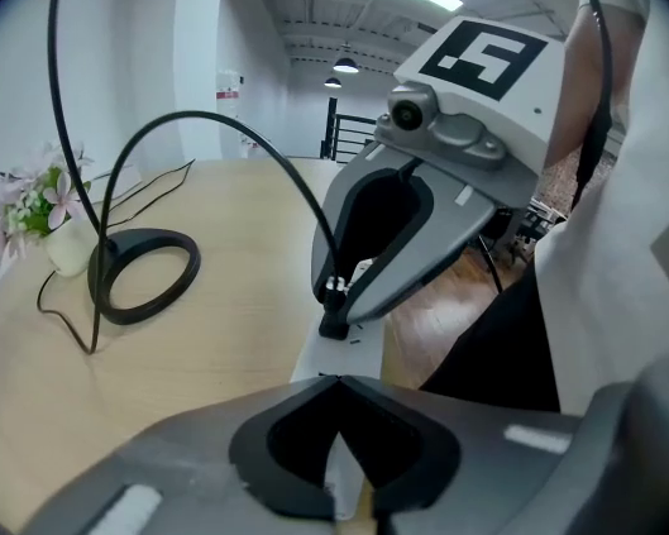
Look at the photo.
Check: pixel (334, 216) nearer than 0.3 metres to camera? Format: JSON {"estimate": true}
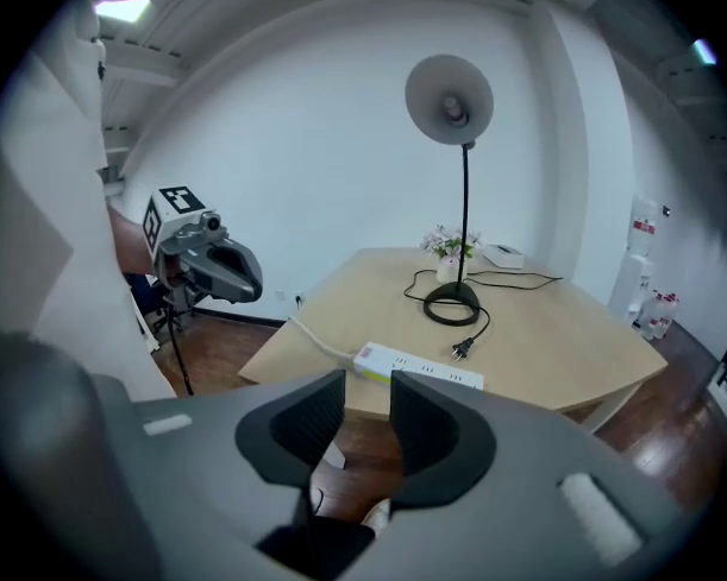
Check: the plug at (462, 351) nearer than 0.2 metres to camera? Format: JSON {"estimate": false}
